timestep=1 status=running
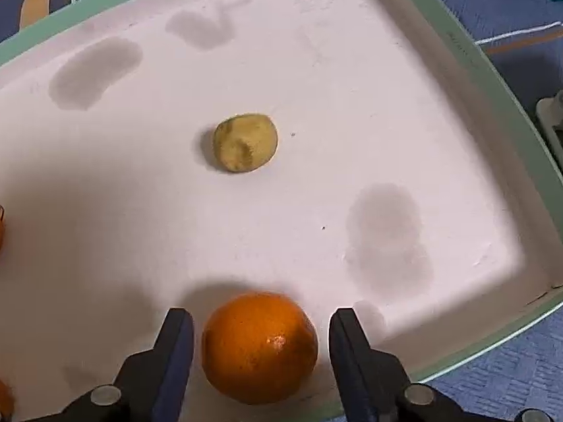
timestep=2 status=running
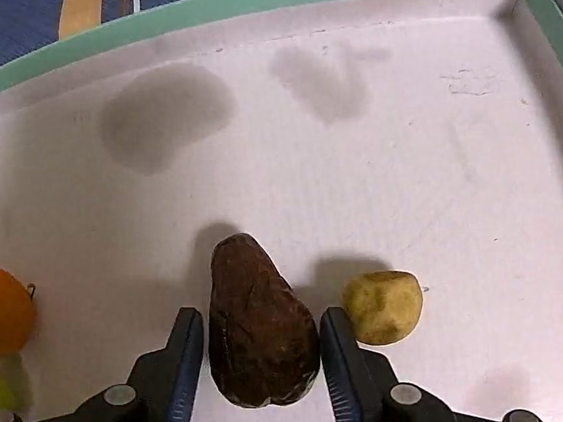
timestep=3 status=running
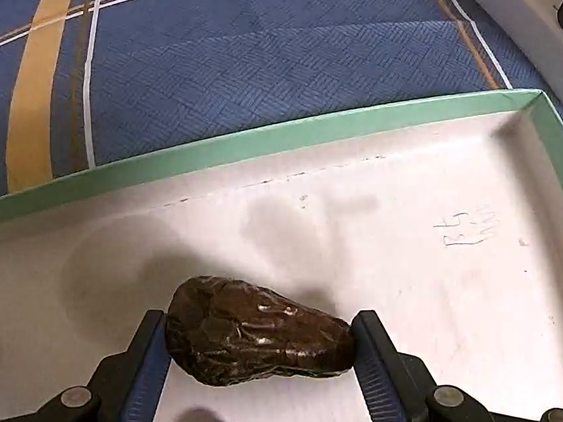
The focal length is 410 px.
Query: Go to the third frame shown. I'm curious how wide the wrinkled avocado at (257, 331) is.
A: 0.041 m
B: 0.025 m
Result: B: 0.025 m
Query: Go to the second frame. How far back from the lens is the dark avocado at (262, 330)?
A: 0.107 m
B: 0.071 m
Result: A: 0.107 m
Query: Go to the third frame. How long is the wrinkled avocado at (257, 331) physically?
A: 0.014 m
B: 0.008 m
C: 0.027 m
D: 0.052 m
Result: D: 0.052 m
